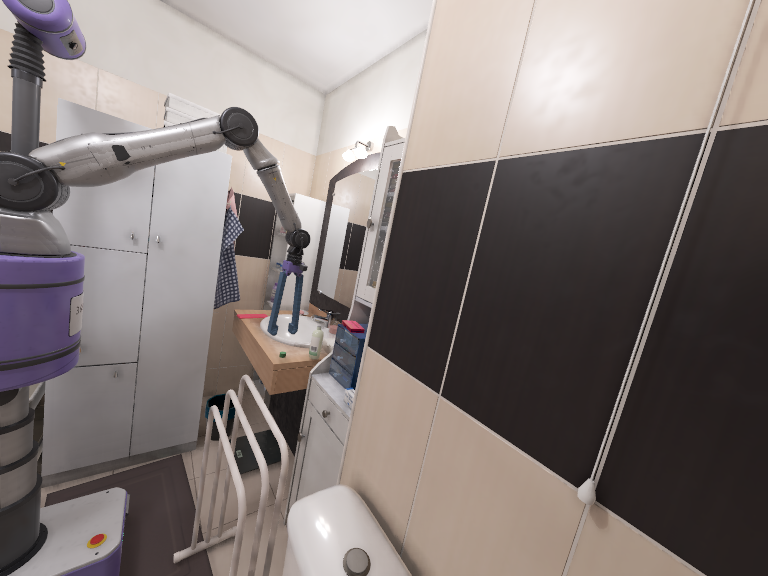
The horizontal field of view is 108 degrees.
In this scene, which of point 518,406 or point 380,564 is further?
point 380,564

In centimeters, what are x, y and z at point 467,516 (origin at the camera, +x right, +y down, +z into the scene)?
(14.4, 39.3, 48.1)

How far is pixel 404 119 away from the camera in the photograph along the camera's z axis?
1.470 metres

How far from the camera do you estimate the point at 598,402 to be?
35.4 centimetres

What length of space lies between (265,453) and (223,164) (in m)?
1.682

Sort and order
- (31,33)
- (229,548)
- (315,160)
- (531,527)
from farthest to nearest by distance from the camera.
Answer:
(315,160), (229,548), (31,33), (531,527)

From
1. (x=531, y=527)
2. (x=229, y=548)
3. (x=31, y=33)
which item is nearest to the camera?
(x=531, y=527)

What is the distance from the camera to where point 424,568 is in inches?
21.35

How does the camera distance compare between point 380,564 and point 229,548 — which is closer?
point 380,564

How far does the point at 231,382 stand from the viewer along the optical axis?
2283mm

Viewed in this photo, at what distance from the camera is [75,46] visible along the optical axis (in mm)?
864

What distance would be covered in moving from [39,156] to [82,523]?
3.984 feet

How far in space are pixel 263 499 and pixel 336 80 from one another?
239.9 cm

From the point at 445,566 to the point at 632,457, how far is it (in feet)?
1.308

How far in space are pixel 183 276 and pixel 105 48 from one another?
129.8 centimetres

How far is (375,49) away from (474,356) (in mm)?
1874

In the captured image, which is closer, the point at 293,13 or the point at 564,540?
the point at 564,540

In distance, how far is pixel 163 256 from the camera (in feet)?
4.470

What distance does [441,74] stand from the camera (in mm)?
600

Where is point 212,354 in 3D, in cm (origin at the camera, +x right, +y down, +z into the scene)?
(-131.8, 51.1, 214.7)

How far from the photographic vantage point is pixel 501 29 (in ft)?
1.630

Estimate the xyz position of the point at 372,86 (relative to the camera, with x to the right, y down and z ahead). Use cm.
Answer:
(-7.1, -124.3, 172.4)

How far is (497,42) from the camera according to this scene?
0.501 m
